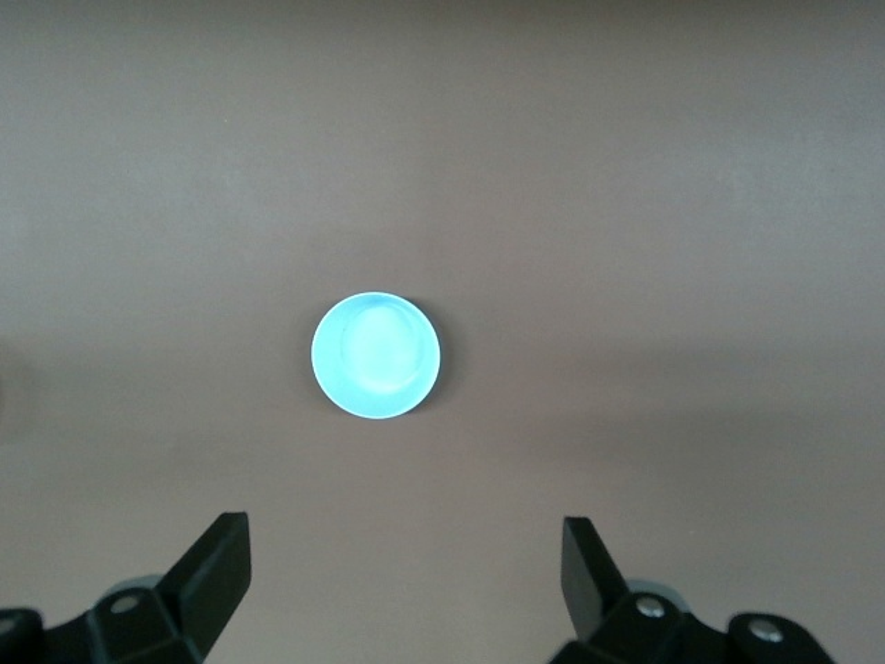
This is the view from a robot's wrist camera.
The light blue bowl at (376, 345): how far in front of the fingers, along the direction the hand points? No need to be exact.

Estimated 38 cm.

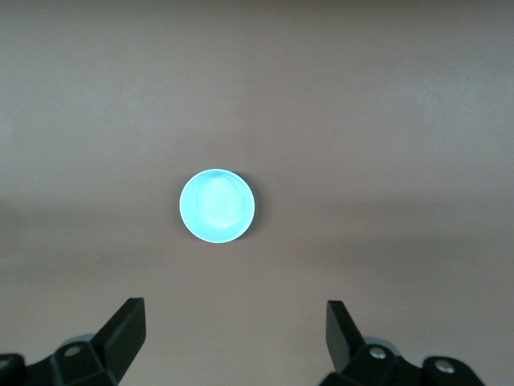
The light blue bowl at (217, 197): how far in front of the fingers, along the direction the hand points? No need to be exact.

Estimated 37 cm.

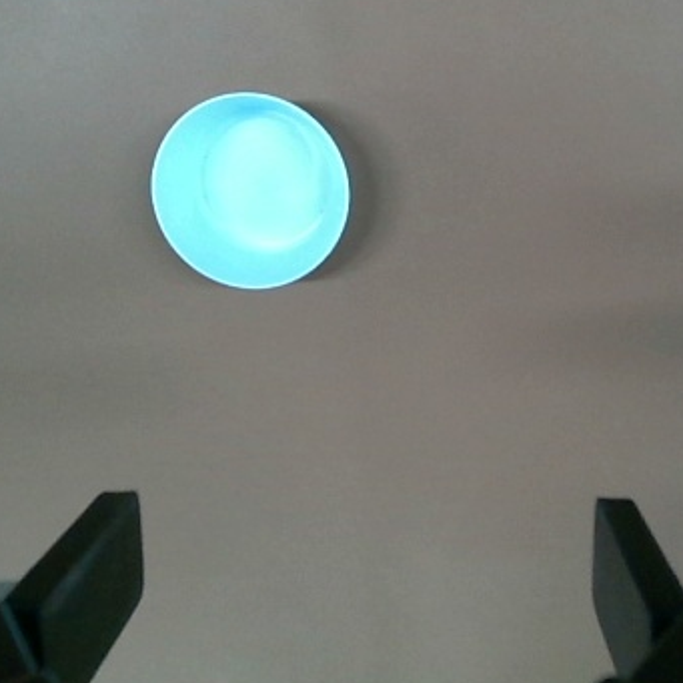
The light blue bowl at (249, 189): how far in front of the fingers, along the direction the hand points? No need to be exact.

Estimated 35 cm.

